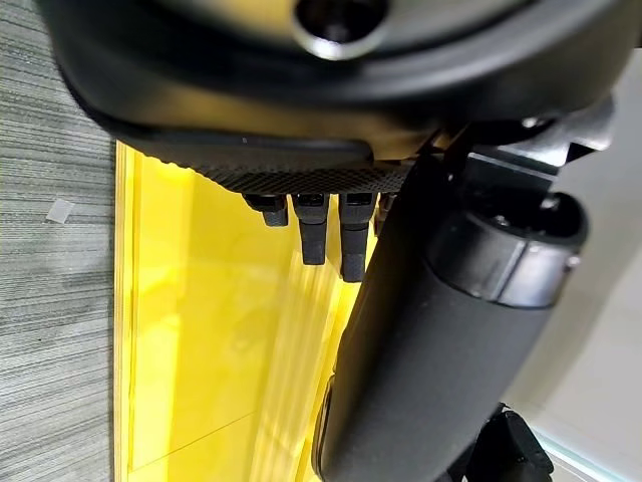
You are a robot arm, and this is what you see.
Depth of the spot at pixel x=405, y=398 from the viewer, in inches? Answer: roughly 2.6 in
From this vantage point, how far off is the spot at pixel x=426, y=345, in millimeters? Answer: roughly 60 mm
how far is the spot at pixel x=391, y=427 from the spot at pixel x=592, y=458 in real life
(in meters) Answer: roughly 1.169 m
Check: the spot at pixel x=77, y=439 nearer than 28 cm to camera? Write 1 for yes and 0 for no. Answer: 0
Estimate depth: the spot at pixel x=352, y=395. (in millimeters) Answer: roughly 75 mm
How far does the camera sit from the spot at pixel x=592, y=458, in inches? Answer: roughly 33.0 in
